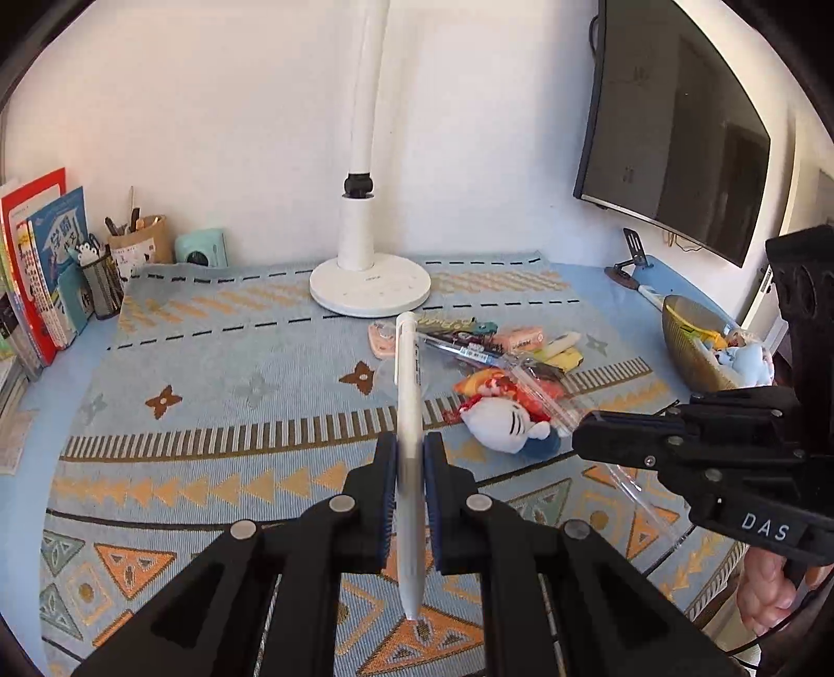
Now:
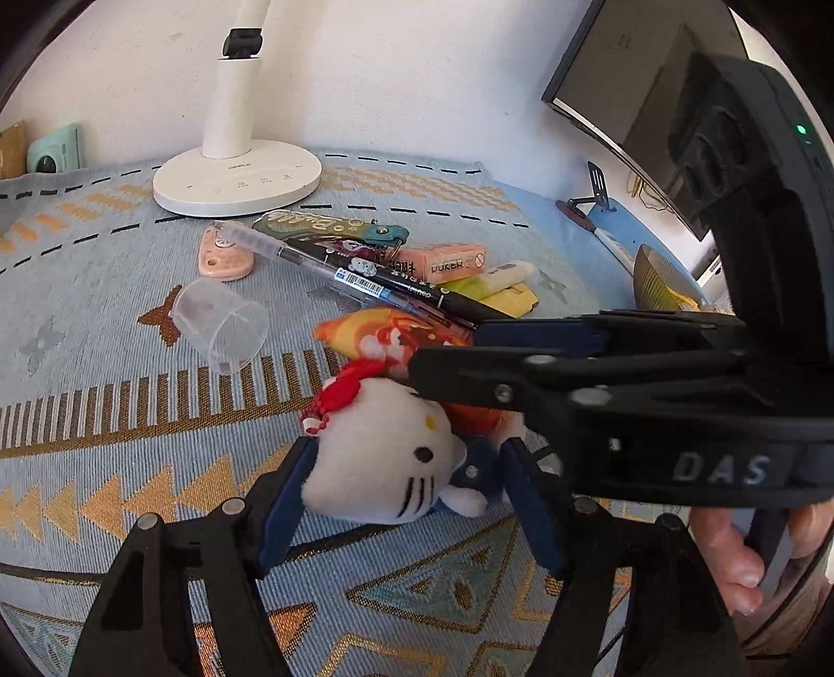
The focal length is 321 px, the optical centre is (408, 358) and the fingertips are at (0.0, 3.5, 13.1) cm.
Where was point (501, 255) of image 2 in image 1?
[560, 329]
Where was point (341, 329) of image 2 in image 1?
[467, 385]
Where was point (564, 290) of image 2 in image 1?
[606, 347]
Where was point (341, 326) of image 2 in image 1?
[467, 383]
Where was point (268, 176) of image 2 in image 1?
[397, 287]
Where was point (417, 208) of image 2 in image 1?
[498, 301]
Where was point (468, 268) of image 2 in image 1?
[534, 344]
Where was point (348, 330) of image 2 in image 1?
[471, 385]
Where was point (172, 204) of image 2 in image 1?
[335, 306]
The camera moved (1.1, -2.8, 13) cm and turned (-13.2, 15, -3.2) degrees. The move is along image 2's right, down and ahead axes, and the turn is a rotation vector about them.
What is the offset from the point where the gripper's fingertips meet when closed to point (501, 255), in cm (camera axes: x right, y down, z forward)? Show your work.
Match in image 1: (560, 329)
Lens distortion: too large to triangulate
Depth by eye: about 27.7 cm
Right of the camera: about 8.6 cm
Down from the camera: about -9.5 cm
Offset = (right, down, depth) - fingertips = (8.6, -9.5, 27.7) - (0.0, 3.5, 13.1) = (8.6, -13.0, 14.6) cm
Is that point where the fingertips would close? no
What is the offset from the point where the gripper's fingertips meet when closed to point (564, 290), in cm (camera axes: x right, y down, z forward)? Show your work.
Match in image 1: (606, 347)
Lens distortion: too large to triangulate
Depth by eye: about 28.3 cm
Right of the camera: about 15.2 cm
Down from the camera: about -6.7 cm
Offset = (right, down, depth) - fingertips = (15.2, -6.7, 28.3) - (0.0, 3.5, 13.1) = (15.2, -10.2, 15.2) cm
Is that point where the fingertips would close? no
